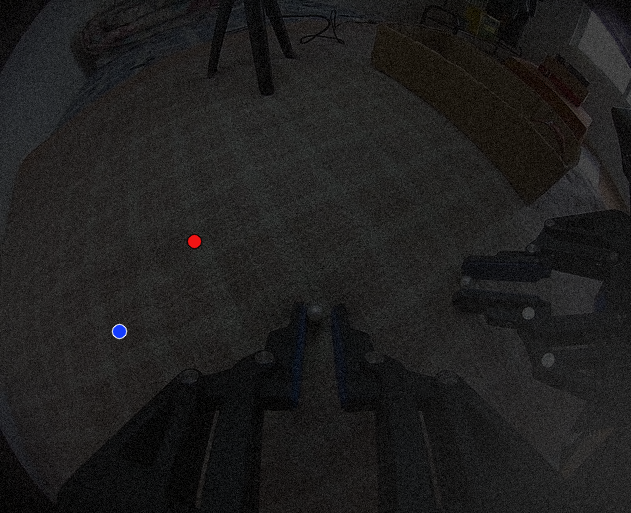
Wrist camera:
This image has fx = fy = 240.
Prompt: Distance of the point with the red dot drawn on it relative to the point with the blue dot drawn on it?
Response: Around 8.0 cm

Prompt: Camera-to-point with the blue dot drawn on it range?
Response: Around 10.8 cm

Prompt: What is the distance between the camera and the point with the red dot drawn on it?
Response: Around 13.5 cm

